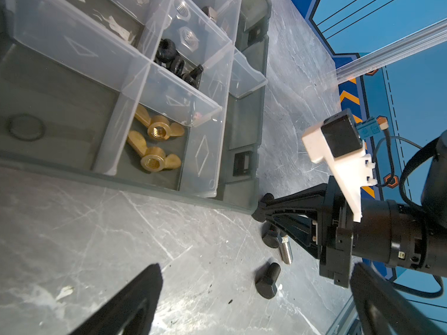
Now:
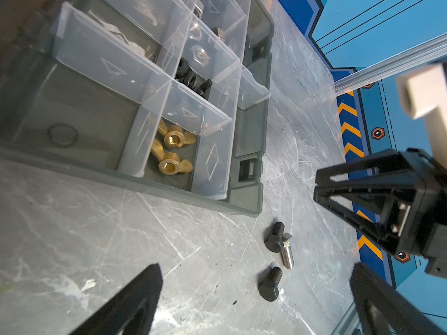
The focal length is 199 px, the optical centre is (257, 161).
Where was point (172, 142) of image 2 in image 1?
[157, 135]
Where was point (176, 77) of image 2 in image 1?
[159, 61]
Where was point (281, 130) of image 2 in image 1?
[280, 120]
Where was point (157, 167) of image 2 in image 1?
[139, 163]
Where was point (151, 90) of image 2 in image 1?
[131, 76]
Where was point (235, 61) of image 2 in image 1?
[227, 43]
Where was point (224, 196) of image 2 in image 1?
[214, 194]
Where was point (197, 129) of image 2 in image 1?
[186, 120]
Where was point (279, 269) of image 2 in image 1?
[277, 265]
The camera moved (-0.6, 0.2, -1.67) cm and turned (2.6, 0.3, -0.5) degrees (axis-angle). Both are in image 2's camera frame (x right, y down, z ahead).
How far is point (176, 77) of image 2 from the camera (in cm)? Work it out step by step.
Same point in image 1: (159, 61)
Lens distortion: small, but non-square pixels can throw off triangulation
Depth ≈ 20.1 cm
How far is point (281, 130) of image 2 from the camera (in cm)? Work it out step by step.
Same point in image 1: (280, 120)
Lens distortion: small
Corrected for the turn = (280, 120) rotated by (-2.6, -0.3, 0.5) degrees = (279, 130)
Disparity in x = 279 - 281 = -2 px, too small to triangulate
Depth ≈ 38.9 cm
